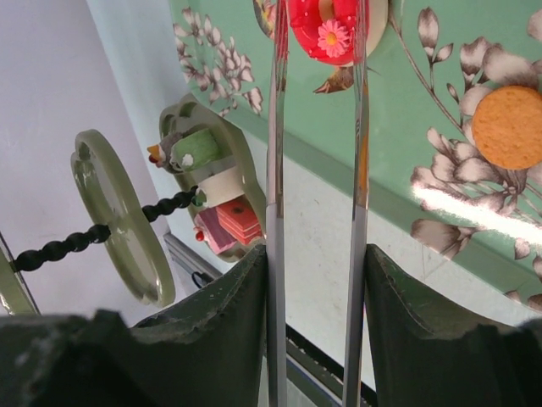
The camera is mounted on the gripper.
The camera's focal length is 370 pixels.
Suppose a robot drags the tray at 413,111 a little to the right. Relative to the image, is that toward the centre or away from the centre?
Away from the centre
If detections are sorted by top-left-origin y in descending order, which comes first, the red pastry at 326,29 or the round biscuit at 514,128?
The round biscuit
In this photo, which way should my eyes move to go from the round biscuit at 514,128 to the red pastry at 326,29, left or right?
Left
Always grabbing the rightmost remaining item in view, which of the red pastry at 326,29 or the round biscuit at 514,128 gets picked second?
The red pastry
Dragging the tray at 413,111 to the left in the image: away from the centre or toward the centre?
Toward the centre
